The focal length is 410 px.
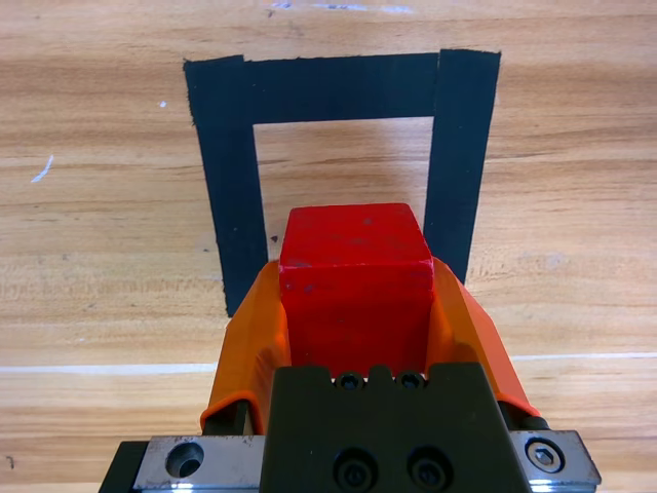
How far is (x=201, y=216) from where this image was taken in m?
0.156

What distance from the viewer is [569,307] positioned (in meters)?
0.177

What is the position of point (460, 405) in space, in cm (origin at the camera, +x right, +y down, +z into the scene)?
(2.2, 2.6, 6.7)

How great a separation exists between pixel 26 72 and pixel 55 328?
0.358 feet

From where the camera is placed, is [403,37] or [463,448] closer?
[463,448]

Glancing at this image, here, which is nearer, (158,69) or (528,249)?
(158,69)

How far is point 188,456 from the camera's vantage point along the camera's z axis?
0.075m

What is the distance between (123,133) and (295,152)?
6.0cm

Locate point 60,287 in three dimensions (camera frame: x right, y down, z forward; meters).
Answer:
(-0.114, 0.016, 0.171)

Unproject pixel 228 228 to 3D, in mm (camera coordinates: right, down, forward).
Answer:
(-39, -8, 158)

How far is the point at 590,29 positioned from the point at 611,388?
0.554ft

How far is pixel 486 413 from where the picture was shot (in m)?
0.066

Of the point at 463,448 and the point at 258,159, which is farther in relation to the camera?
the point at 258,159

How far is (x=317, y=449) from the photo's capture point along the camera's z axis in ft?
0.208

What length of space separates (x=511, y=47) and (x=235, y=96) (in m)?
0.091

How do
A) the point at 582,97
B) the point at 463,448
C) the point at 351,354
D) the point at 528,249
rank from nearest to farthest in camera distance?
the point at 463,448, the point at 351,354, the point at 582,97, the point at 528,249

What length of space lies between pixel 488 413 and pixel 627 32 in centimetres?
13.2

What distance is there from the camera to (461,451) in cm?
6.1

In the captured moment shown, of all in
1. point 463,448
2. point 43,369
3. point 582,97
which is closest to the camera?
point 463,448

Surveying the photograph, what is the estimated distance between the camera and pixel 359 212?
0.130 meters

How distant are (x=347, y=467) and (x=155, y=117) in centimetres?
12.6

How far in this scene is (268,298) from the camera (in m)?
0.112

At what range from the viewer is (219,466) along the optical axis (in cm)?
7.1
